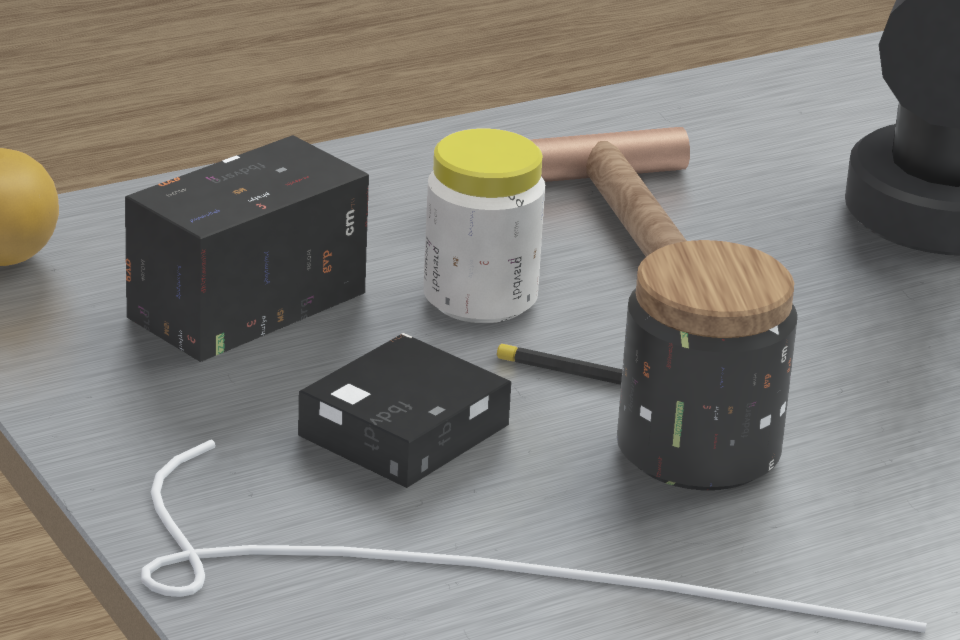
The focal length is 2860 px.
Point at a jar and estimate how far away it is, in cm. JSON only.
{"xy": [707, 365], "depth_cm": 141.1}
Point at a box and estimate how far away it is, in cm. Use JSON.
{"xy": [404, 409], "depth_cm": 145.4}
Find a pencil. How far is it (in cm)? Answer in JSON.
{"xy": [559, 363], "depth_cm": 154.6}
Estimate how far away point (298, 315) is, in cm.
158.2
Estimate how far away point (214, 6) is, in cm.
375.6
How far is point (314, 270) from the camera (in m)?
1.577
